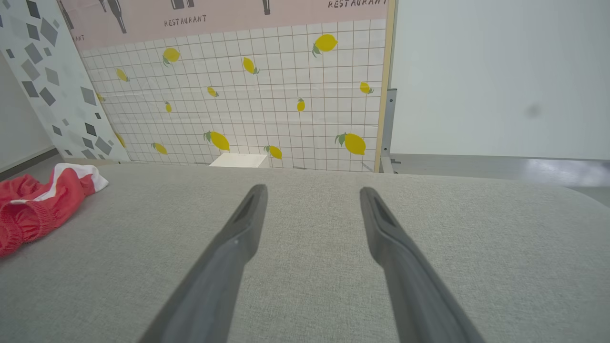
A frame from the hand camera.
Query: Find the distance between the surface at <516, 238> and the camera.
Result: 27 centimetres
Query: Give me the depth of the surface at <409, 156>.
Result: 108 centimetres
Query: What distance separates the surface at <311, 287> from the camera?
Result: 24 centimetres
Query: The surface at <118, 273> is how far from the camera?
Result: 27 centimetres
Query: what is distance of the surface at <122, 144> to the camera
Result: 118 centimetres
